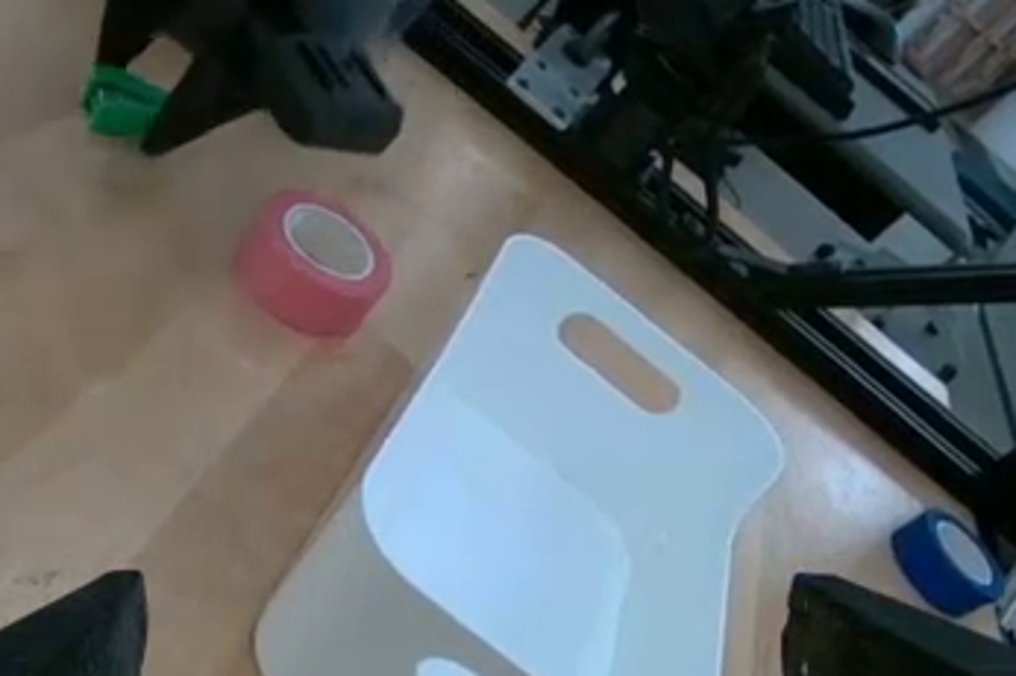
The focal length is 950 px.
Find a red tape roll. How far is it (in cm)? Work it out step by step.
Pixel: (312, 260)
Edge pixels: (256, 220), (372, 311)
Apparent size = √((372 − 256)² + (311 − 220)²) = 147 px
True size ≈ 5.9 cm
Depth = focal length × true size ÷ apparent size = 950 × 5.9 ÷ 147 = 38.1 cm
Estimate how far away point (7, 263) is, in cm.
32.7
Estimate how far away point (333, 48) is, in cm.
33.6
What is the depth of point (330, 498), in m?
0.341
